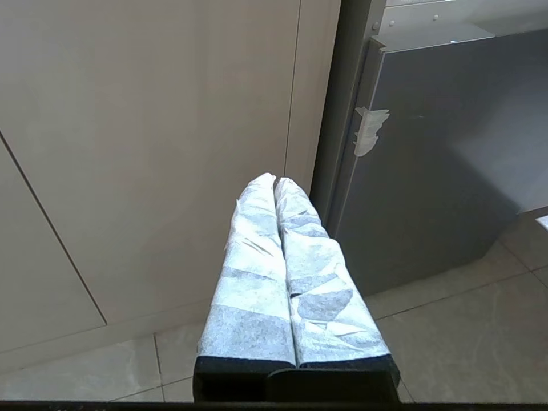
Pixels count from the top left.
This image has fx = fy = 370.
> the spot at [131, 244] further from lens than the spot at [76, 181]
Write 1 for yes and 0 for no.
1
> the spot at [493, 253] further than 27 inches from cam
Write 1 for yes and 0 for no.
1
> What's the as-the-crow-flies distance from the spot at [493, 253] to the spot at [454, 378]?
19.6 inches.
> The spot at [186, 374] and the spot at [125, 172]: which of them is farther from the lens?
The spot at [186, 374].
